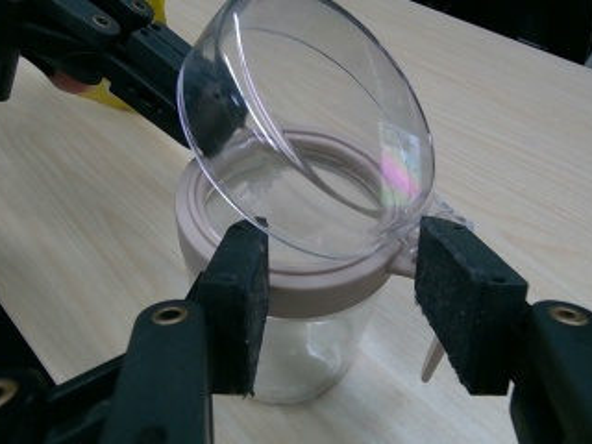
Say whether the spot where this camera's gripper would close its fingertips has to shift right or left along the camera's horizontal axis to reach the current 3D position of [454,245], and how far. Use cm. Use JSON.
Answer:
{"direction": "right", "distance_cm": 2.0}

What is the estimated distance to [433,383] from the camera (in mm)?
190

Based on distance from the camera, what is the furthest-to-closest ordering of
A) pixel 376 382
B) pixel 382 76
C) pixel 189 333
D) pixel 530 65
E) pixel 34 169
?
pixel 530 65 → pixel 34 169 → pixel 376 382 → pixel 382 76 → pixel 189 333

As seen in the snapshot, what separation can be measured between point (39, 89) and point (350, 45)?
0.32m

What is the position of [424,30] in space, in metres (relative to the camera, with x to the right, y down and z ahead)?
(0.164, -0.243, 0.502)

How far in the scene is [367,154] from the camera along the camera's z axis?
0.356ft

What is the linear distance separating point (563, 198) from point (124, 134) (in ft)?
1.09

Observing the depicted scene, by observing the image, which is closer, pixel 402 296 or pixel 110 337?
pixel 110 337

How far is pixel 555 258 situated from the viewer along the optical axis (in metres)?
0.25

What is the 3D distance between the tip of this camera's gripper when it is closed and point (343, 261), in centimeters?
0.8

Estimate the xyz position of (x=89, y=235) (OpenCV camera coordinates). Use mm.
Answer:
(-119, 8, 237)

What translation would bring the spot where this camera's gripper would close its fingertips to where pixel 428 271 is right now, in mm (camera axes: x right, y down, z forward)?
(17, 5, -22)

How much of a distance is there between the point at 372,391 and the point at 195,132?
148 millimetres

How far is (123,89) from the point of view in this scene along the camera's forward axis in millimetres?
126

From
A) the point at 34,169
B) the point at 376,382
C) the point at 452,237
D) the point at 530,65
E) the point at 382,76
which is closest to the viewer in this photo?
the point at 452,237

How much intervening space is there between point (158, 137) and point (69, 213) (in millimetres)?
88

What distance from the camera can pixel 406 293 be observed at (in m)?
0.23

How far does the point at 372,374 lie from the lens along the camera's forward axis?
19.1 centimetres

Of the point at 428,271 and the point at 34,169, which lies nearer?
the point at 428,271

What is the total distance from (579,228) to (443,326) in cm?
25.6

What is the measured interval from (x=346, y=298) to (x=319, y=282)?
1.3cm

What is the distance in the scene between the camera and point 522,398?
66 mm

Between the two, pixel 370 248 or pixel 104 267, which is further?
pixel 104 267

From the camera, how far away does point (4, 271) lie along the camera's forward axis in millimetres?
217

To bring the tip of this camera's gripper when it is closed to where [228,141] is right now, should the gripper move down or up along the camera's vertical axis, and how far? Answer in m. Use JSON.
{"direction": "up", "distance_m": 0.024}

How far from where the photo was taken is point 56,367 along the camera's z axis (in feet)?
0.60

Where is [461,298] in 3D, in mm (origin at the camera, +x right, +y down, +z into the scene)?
(32, 15, 75)
